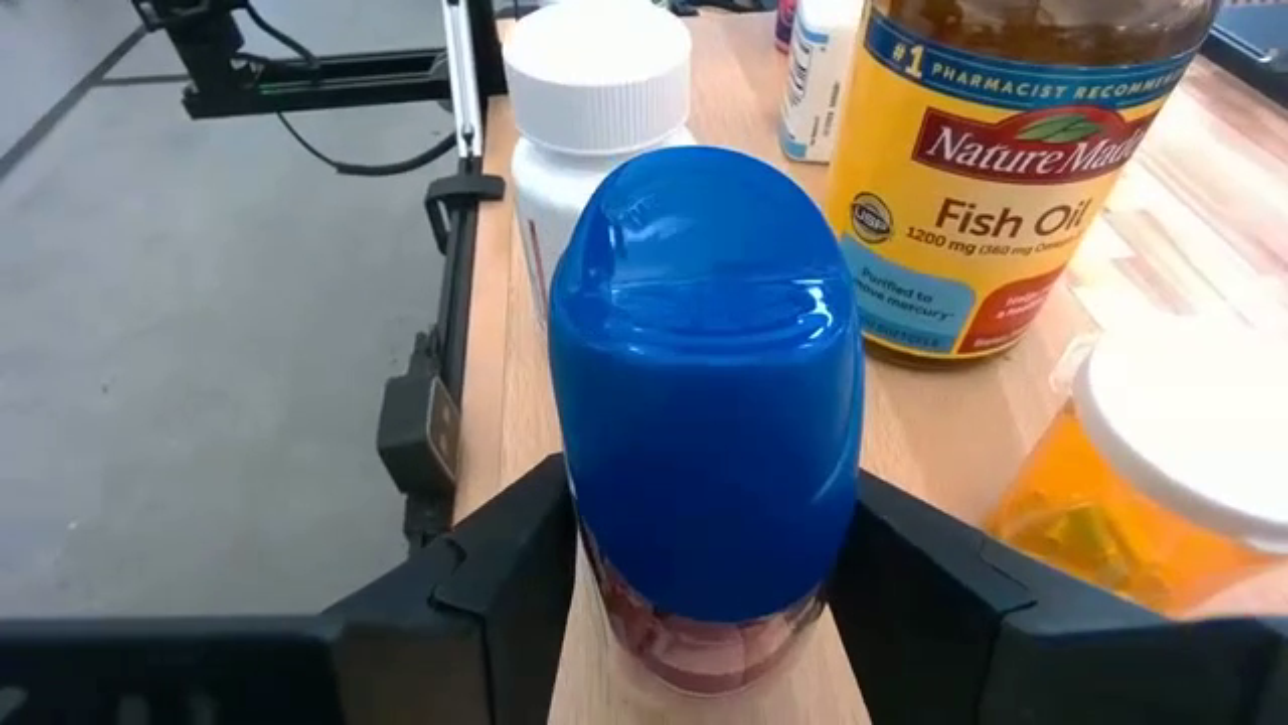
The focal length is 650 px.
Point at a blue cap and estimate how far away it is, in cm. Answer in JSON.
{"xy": [709, 355], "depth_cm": 6.7}
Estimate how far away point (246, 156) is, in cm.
200.7
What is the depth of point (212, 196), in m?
1.861
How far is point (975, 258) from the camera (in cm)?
17.0
